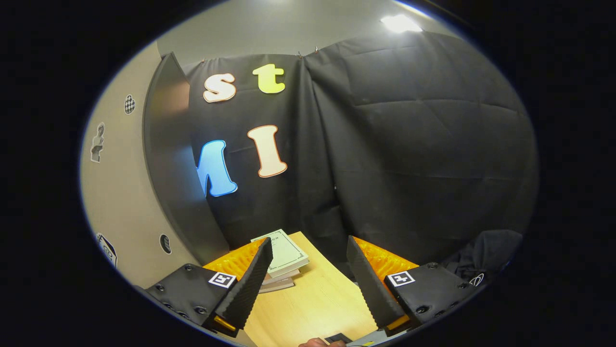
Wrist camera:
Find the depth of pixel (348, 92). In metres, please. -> 0.308 m.
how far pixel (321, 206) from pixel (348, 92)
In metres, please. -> 0.347 m.
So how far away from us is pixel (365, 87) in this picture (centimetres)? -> 27.6 cm.
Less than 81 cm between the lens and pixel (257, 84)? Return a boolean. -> True
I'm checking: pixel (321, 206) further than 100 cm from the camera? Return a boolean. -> False
